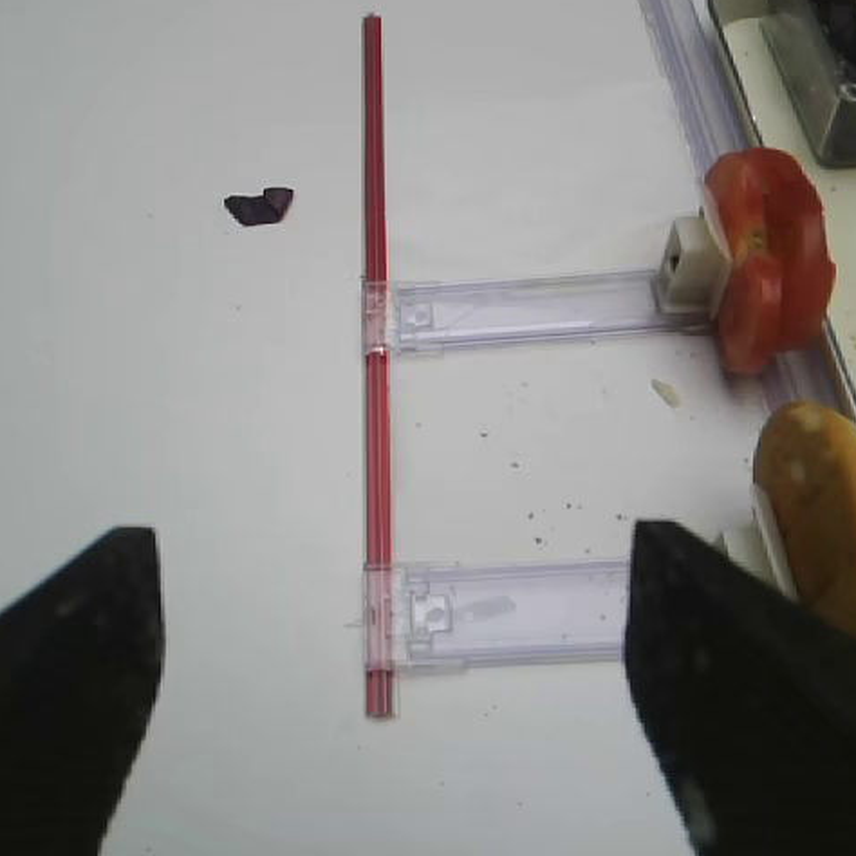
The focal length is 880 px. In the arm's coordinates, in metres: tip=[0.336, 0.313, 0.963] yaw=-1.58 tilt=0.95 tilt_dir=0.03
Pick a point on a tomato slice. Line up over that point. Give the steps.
Tomato slice: at (750, 309)
Where the gripper would land: (423, 808)
Error right in the picture ≈ 0.130 m
Error up in the picture ≈ 0.163 m
Picture right, in the arm's axes = (cos(yaw), sin(yaw)) = (cos(-1.58), sin(-1.58)) = (-0.009, -1.000)
Picture up, in the arm's axes = (-sin(yaw), cos(yaw)) = (1.000, -0.009)
Move = error right * picture right + error up * picture up = 0.130 * (-0.009, -1.000) + 0.163 * (1.000, -0.009) = (0.162, -0.131) m
Goal = tip + move = (0.336, 0.313) + (0.162, -0.131) = (0.498, 0.182) m
Distance to move = sqrt(0.162^2 + (-0.131)^2) = 0.208 m
Lined up to begin with (within 0.02 m)? 0.208 >= 0.02, so no
